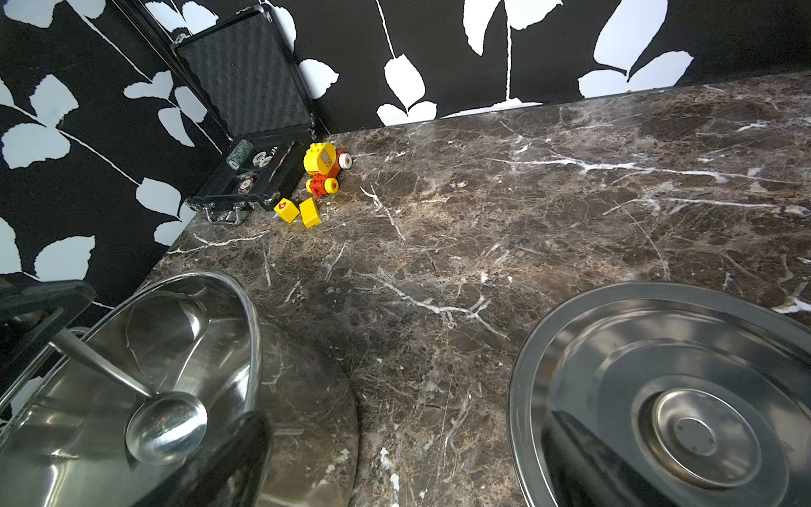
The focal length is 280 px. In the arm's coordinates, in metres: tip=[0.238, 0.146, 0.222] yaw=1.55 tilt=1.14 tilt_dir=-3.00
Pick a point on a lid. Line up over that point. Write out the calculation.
Lid: pixel (649, 351)
Going straight down, the gripper lands at: (481, 465)
Gap right in the picture ≈ 0.159 m
Gap up in the picture ≈ 0.076 m
Picture right, in the arm's axes = (cos(yaw), sin(yaw)) = (cos(1.55), sin(1.55)) = (0.021, 1.000)
Picture up, in the arm's axes = (-sin(yaw), cos(yaw)) = (-1.000, 0.021)
Move = gap right × picture right + gap up × picture up = 0.159 × (0.021, 1.000) + 0.076 × (-1.000, 0.021) = (-0.073, 0.161) m
Goal = tip + move = (0.238, 0.146) + (-0.073, 0.161) = (0.165, 0.307) m
Distance to move = √((-0.073)² + 0.161²) = 0.177 m
Already lined up (within 0.02 m)? 0.177 ≥ 0.02, so no
